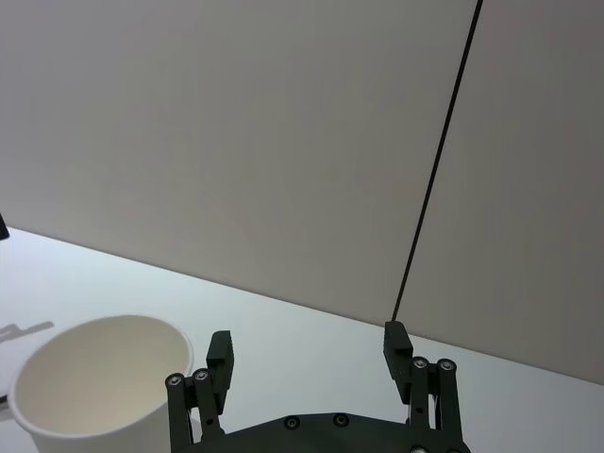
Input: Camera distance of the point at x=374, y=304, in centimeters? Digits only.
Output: 43.4
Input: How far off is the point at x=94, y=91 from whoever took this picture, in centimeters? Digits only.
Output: 42.4
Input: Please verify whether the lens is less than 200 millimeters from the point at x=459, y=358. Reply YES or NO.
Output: NO
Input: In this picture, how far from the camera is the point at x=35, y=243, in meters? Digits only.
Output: 0.519
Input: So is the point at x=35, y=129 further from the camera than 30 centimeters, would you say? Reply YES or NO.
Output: YES
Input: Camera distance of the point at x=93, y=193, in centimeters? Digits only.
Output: 48.9
